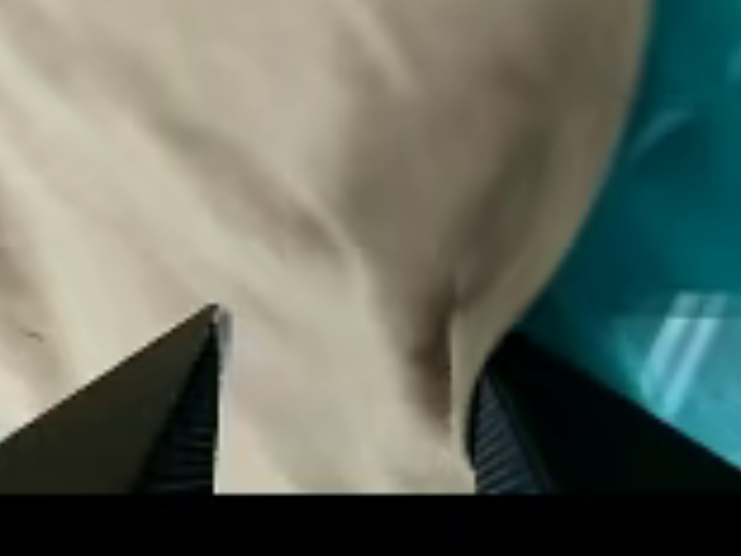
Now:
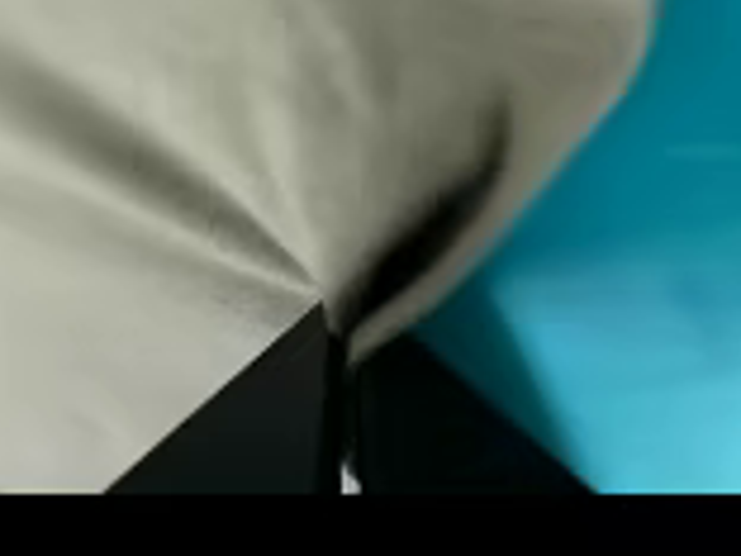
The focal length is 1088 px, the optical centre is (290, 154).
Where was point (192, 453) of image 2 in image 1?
on the gripper
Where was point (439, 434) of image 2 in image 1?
on the gripper
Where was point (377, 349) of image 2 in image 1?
on the gripper
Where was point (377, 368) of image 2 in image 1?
on the gripper
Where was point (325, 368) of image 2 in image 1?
on the gripper
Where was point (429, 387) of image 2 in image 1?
on the gripper
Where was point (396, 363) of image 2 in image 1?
on the gripper
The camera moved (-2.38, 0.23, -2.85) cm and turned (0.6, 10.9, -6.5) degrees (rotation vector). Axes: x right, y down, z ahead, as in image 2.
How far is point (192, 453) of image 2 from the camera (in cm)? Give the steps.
In image 1: it moves with the camera, so can't triangulate
Estimated depth: about 13.6 cm
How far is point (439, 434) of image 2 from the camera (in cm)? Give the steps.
In image 1: it moves with the camera, so can't triangulate
Estimated depth: about 14.0 cm
